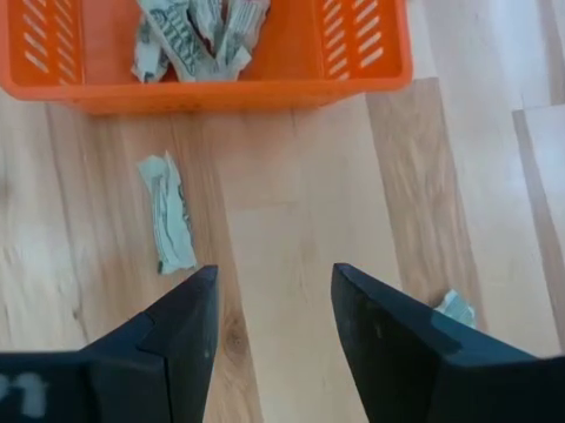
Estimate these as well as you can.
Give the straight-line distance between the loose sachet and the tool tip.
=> 0.084 metres
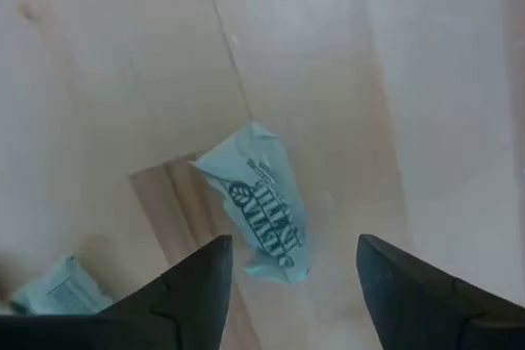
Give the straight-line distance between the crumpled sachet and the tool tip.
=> 0.016 metres
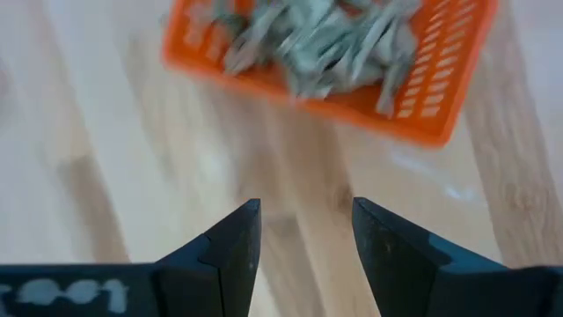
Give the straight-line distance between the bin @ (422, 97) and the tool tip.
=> 0.109 metres
